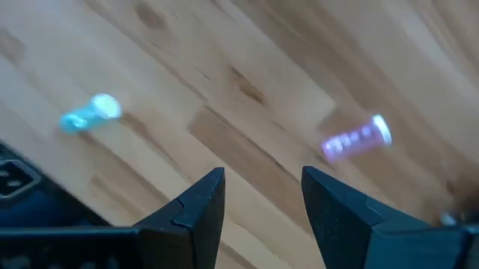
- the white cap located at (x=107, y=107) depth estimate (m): 0.266
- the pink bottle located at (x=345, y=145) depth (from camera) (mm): 255
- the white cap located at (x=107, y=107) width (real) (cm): 3.3
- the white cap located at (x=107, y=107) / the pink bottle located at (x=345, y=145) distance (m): 0.262
